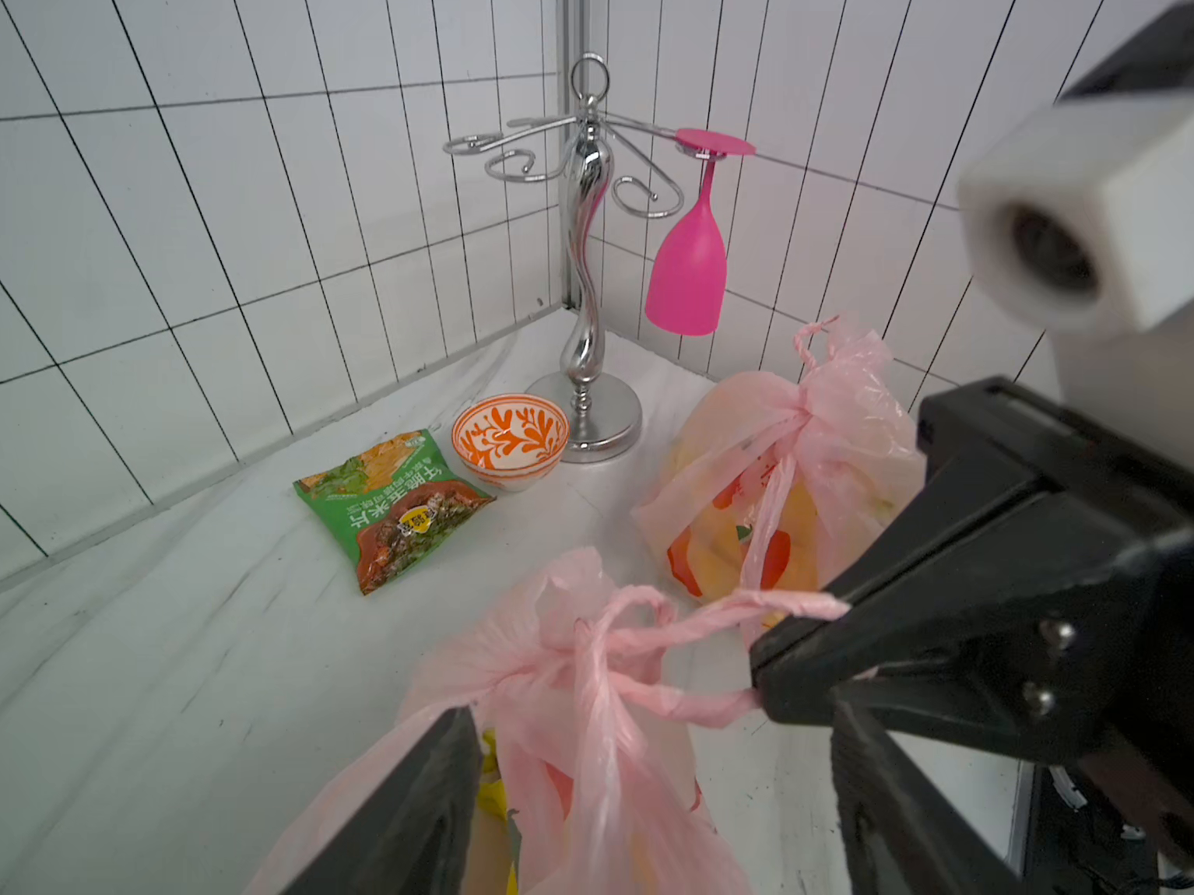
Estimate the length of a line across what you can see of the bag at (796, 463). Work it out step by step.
Physical span ~ 22.5 cm
Edges: (668, 570), (887, 389)
Span in pixels = sqrt((887 - 668)**2 + (570 - 389)**2) = 284 px
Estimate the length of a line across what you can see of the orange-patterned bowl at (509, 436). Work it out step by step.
Physical span ~ 10.9 cm
Edges: (466, 466), (559, 408)
Span in pixels = sqrt((559 - 466)**2 + (466 - 408)**2) = 110 px
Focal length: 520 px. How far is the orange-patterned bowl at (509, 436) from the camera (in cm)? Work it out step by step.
Depth = focal length * physical span / span in pixels = 520 * 10.9 / 110 = 51.5 cm
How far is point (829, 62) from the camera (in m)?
0.531
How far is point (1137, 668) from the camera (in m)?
0.113
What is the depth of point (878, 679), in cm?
12.5
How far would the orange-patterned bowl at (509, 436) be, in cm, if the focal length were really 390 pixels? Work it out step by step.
Depth = focal length * physical span / span in pixels = 390 * 10.9 / 110 = 38.6 cm
